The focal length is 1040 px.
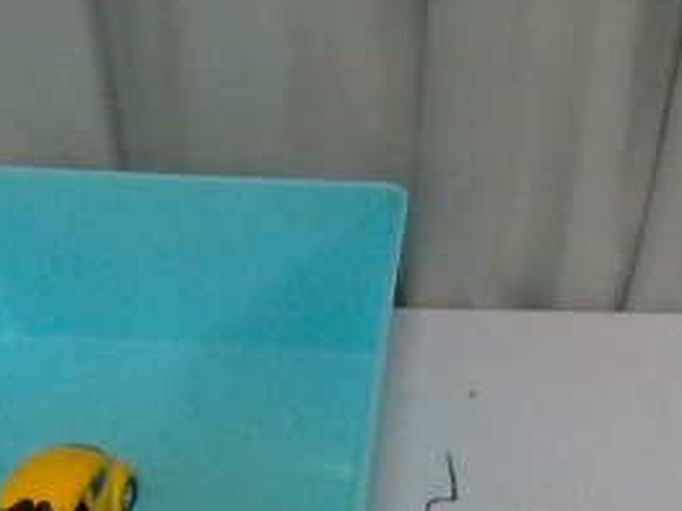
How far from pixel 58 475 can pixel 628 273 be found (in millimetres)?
335

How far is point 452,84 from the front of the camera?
517 mm

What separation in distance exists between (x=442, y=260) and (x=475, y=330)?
44 mm

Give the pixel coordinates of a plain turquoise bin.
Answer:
(341, 431)

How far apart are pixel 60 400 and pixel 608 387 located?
0.924ft

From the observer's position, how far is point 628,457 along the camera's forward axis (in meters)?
0.488

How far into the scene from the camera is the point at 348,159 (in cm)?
54.8

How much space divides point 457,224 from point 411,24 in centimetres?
11.4

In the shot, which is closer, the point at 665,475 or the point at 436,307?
the point at 665,475

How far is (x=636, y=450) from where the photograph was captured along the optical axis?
49.4 centimetres

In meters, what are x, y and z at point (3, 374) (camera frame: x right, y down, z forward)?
(-0.177, 0.063, 0.546)

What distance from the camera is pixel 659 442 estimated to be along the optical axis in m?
0.499

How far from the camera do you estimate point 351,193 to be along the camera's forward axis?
0.506 metres

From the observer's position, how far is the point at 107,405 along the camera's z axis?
20.58 inches

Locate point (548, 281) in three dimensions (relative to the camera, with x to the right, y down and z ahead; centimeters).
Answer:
(11.8, 1.5, 58.8)

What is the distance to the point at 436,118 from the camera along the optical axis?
527 mm
